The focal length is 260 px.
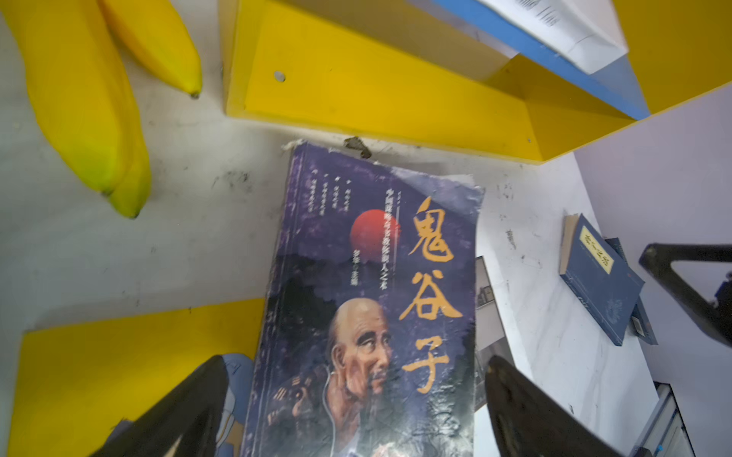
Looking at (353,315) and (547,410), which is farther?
(353,315)

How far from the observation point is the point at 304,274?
0.15m

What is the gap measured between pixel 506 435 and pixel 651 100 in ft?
1.59

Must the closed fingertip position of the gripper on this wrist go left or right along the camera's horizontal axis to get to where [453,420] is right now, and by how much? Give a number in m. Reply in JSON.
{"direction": "right", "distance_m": 0.063}

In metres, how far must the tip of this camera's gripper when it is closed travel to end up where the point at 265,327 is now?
0.07

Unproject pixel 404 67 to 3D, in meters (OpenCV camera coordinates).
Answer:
(0.055, -0.184, 0.319)

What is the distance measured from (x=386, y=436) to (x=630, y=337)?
0.61 m

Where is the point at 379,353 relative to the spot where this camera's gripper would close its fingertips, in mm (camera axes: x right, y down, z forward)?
(12, 25, 67)

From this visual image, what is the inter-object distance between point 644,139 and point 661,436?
0.52 m

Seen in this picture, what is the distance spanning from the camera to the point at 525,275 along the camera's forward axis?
0.36 metres

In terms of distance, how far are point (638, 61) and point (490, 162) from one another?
0.739 ft

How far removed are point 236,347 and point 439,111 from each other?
0.33m

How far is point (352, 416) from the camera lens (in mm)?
146

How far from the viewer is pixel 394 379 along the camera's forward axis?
0.16m

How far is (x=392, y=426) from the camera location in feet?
0.51

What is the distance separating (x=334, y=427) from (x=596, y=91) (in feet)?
1.19

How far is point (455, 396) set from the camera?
177mm

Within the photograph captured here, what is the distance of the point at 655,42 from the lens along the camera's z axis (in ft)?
1.11

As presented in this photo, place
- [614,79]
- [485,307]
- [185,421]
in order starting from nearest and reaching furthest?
[185,421] < [485,307] < [614,79]

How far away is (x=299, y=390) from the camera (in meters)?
0.14

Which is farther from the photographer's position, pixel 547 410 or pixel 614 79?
pixel 614 79

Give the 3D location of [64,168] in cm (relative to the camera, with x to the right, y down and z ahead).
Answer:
(-17.3, -3.1, 15.0)

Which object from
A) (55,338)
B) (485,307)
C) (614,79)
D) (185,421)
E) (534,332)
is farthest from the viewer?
(534,332)

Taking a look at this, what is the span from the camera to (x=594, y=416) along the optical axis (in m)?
0.36

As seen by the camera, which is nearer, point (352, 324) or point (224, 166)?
point (352, 324)

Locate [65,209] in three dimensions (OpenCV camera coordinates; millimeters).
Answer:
(-168, -9, 146)

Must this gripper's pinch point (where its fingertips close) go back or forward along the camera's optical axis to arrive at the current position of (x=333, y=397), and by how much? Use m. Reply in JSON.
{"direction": "forward", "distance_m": 0.049}
